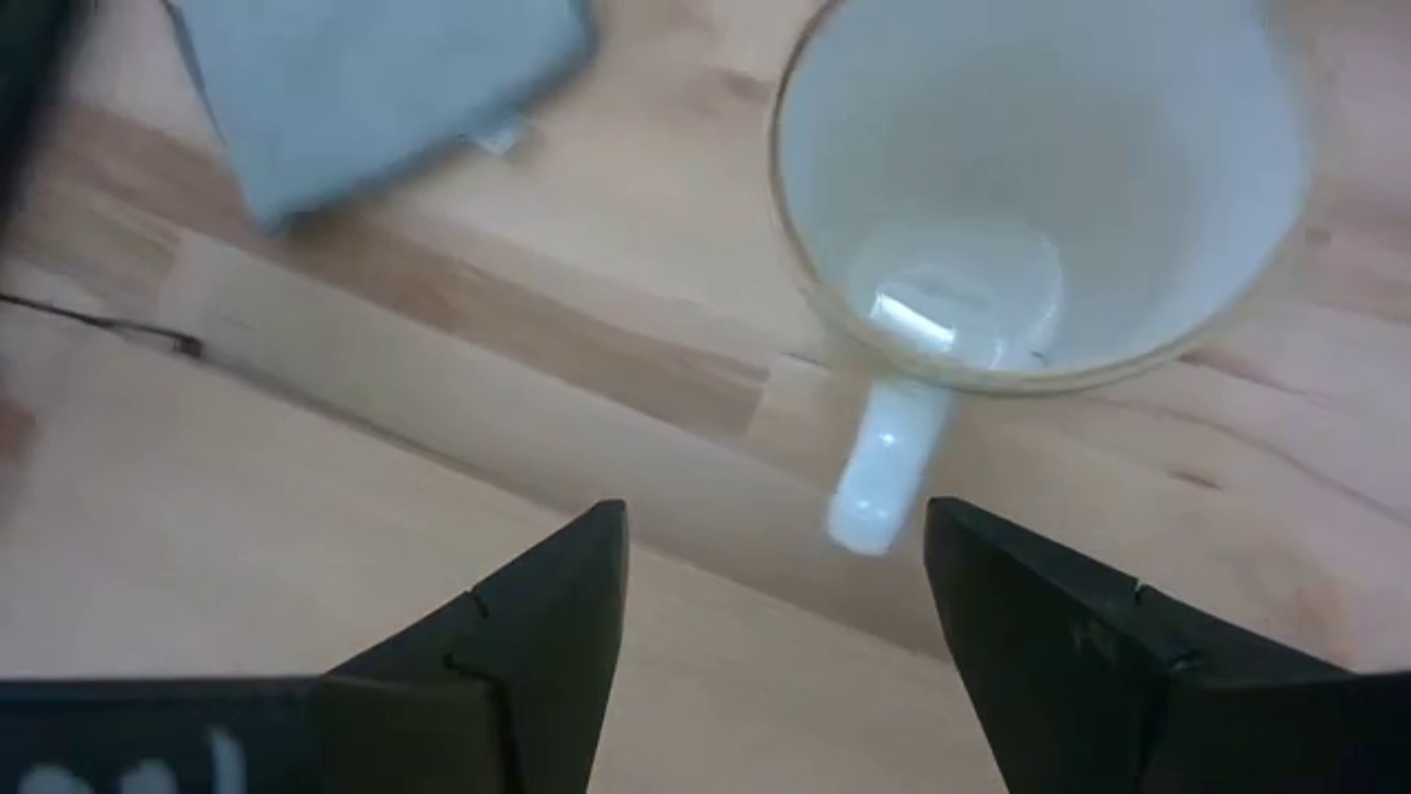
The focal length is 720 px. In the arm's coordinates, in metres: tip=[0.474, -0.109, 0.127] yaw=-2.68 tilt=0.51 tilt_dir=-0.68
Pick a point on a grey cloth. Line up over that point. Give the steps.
Grey cloth: pixel (349, 84)
Where the gripper would land: (834, 496)
Offset right in the image ≈ -0.190 m
Offset up in the image ≈ 0.165 m
Image right, in the arm's axes = (cos(yaw), sin(yaw)) = (cos(-2.68), sin(-2.68)) = (-0.895, -0.445)
Image up, in the arm's axes = (-sin(yaw), cos(yaw)) = (0.445, -0.895)
Move = offset right × image right + offset up × image up = -0.190 × (-0.895, -0.445) + 0.165 × (0.445, -0.895) = (0.243, -0.063) m
New position = tip + move = (0.474, -0.109) + (0.243, -0.063) = (0.717, -0.172) m
Length of the move = √(0.243² + (-0.063)²) = 0.251 m
Lined up before moving (within 0.02 m)? 0.251 ≥ 0.02, so no
